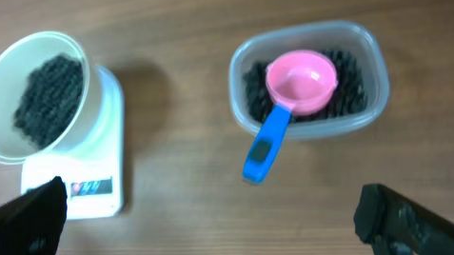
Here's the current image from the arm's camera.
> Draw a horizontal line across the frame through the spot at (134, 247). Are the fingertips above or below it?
above
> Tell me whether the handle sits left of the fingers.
no
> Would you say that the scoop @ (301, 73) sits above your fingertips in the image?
yes
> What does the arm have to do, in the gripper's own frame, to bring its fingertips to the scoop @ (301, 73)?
right by 9.9 centimeters, down by 7.0 centimeters, forward by 26.8 centimeters
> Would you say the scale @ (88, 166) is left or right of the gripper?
left
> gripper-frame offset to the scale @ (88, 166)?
left by 17.6 centimeters, down by 20.3 centimeters, forward by 26.0 centimeters
